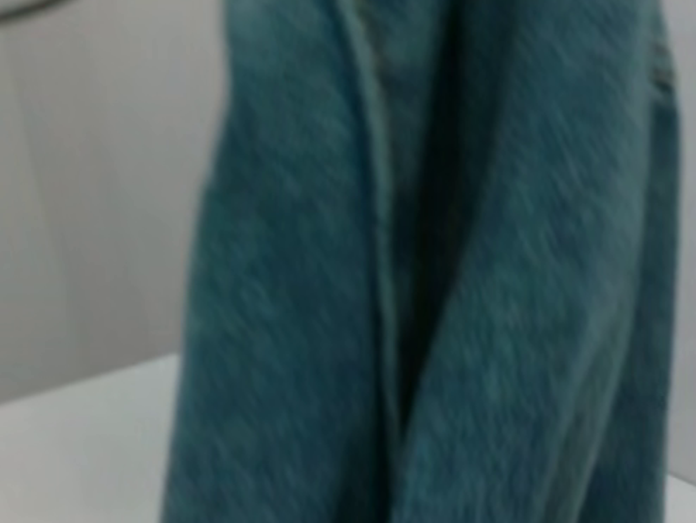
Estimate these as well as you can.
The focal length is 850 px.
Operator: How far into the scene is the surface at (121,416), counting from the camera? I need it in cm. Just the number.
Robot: 60.1
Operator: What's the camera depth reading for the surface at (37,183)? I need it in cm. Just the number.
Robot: 100.2
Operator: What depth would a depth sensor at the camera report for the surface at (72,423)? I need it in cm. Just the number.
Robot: 59.9
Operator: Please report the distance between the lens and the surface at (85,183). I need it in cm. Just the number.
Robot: 94.6
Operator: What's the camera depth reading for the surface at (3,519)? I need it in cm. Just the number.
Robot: 48.6
